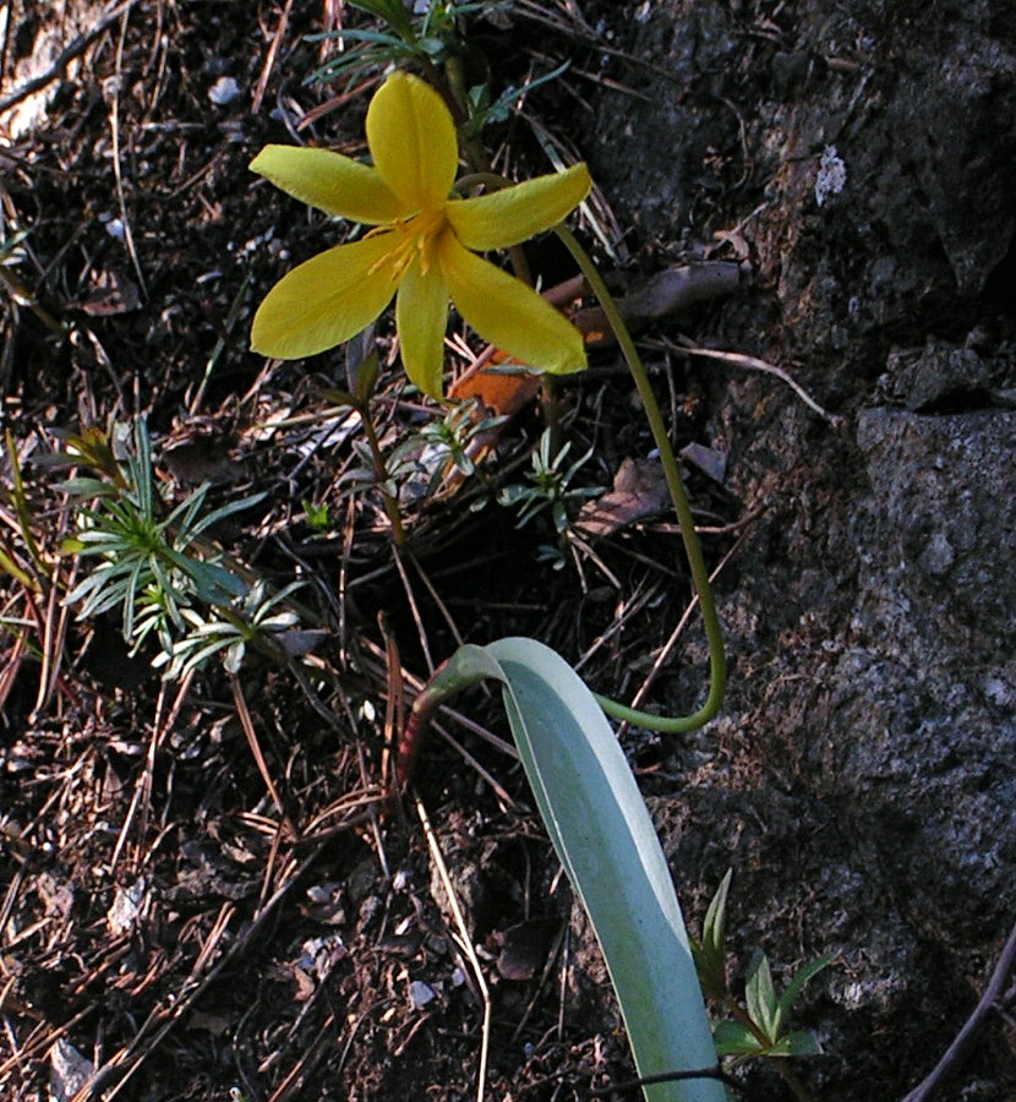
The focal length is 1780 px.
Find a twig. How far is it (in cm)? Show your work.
Pixel: (762, 367)
Edge pixels: (678, 344), (842, 418)
Size in pixels = √((842 - 678)² + (418 - 344)²) = 180 px
Physical size ≈ 3.8 cm
Distance = focal length · physical size / size in pixels = 1780 · 3.8 / 180 = 37.6 cm
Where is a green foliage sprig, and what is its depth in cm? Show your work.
Pixel: (143, 540)
Edge pixels: (87, 430), (185, 631)
Size in pixels = √((185 - 87)² + (631 - 430)²) = 224 px
Physical size ≈ 4.6 cm
Distance = focal length · physical size / size in pixels = 1780 · 4.6 / 224 = 36.6 cm
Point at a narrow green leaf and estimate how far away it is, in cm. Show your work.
Pixel: (762, 996)
Edge pixels: (755, 950), (770, 1043)
Size in pixels = √((770 - 755)² + (1043 - 950)²) = 94 px
Physical size ≈ 1.6 cm
Distance = focal length · physical size / size in pixels = 1780 · 1.6 / 94 = 30.3 cm
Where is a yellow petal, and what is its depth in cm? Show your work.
Pixel: (329, 183)
Edge pixels: (257, 154), (411, 212)
Size in pixels = √((411 - 257)² + (212 - 154)²) = 165 px
Physical size ≈ 2.8 cm
Distance = focal length · physical size / size in pixels = 1780 · 2.8 / 165 = 30.2 cm
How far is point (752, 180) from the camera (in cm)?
38.8
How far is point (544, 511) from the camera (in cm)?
39.3
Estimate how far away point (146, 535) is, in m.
0.357
